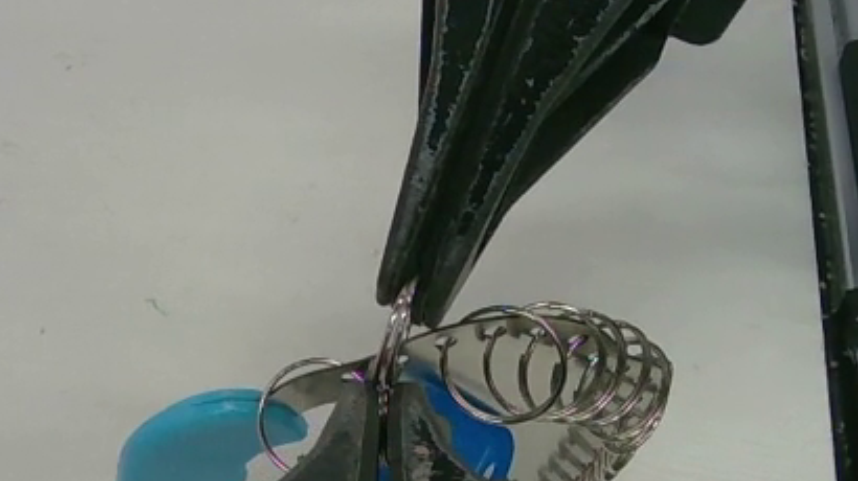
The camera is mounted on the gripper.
How close are the fingertips to the blue segment @ [183, 461], distance-wise (cm)? A rough figure will do. Just the number.

4

